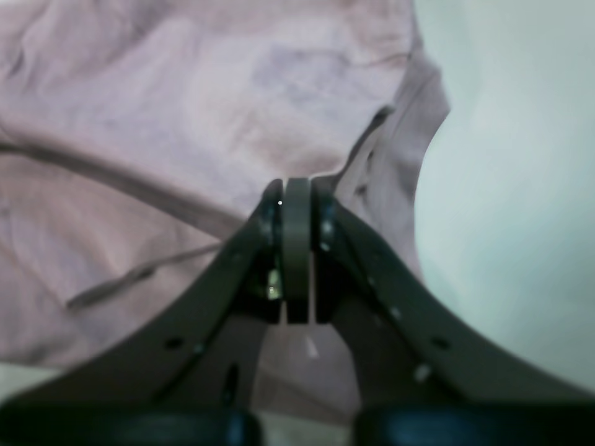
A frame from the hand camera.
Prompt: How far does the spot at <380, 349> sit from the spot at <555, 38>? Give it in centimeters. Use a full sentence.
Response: Going straight from the spot at <555, 38> to the spot at <380, 349> covers 24.7 cm.

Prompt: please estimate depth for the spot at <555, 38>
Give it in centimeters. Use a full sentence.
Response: In this image, the depth of the spot at <555, 38> is roughly 20.3 cm.

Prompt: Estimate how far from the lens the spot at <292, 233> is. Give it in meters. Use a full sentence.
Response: The distance between the lens and the spot at <292, 233> is 0.091 m.

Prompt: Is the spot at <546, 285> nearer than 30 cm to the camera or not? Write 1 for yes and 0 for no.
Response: 1

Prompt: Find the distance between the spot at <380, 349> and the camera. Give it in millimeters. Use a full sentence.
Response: The distance between the lens and the spot at <380, 349> is 68 mm.

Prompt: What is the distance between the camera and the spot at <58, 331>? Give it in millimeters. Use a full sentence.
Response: The spot at <58, 331> has a depth from the camera of 184 mm.

